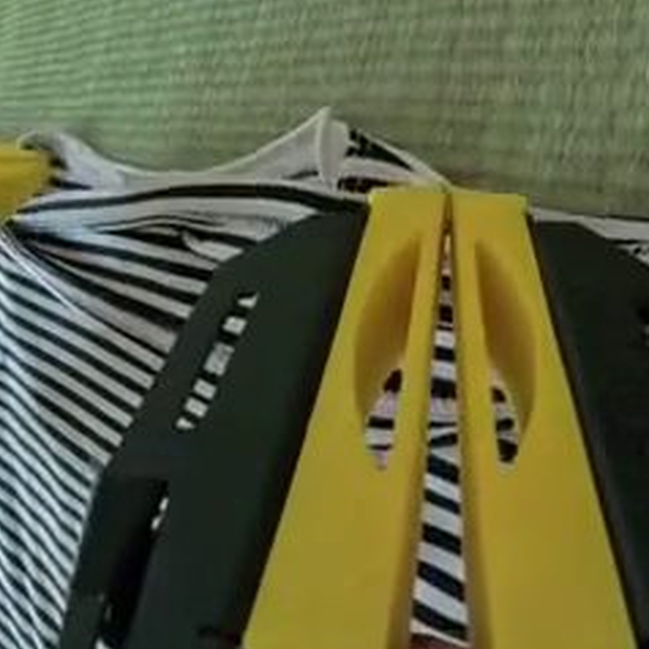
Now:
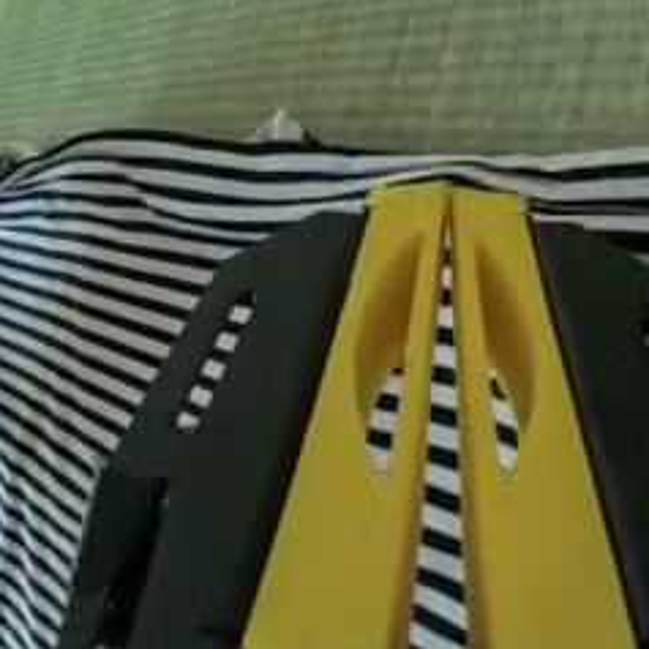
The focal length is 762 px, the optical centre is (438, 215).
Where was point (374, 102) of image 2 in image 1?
[432, 89]
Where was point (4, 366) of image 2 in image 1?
[52, 362]
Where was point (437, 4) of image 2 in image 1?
out of view
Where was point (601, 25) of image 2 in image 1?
out of view
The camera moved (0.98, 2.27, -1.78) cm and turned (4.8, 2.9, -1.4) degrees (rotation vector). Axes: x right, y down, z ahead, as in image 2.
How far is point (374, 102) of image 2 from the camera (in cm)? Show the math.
In image 1: (432, 89)
Lens distortion: small
Without the rotation = (432, 89) rotated by (-4.8, -2.9, 1.4) degrees = (396, 153)
Disparity in y = 153 − 102 = 51 px
Pixels from centre = 153 − 215 = -62 px
Depth = (focal length × move down − pixels from centre × move ahead) / disparity = (762 × 2.27 − (-62) × (-1.78)) / 51 = (1729.74 − 110.36) / 51 = 1619.38 / 51 = 31.8 cm
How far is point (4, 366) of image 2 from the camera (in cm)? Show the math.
In image 1: (52, 362)
Lens distortion: too large to triangulate
Estimated depth ≈ 41.1 cm
